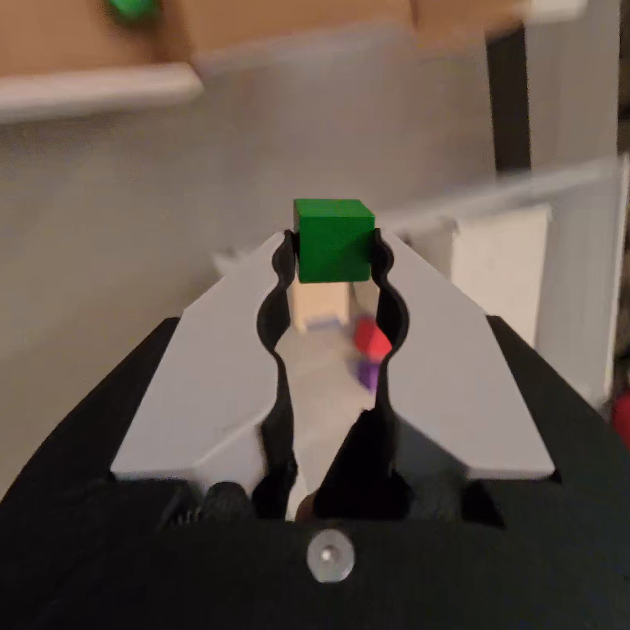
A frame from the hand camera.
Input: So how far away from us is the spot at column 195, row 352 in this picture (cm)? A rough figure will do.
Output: Roughly 9 cm.
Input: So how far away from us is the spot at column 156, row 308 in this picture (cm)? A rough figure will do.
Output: Roughly 27 cm.
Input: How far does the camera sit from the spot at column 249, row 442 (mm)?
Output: Roughly 71 mm.
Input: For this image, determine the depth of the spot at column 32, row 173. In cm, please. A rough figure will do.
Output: Roughly 22 cm.
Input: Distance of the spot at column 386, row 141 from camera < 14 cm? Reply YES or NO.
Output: NO.
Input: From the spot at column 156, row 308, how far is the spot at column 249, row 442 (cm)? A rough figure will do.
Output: Roughly 22 cm.
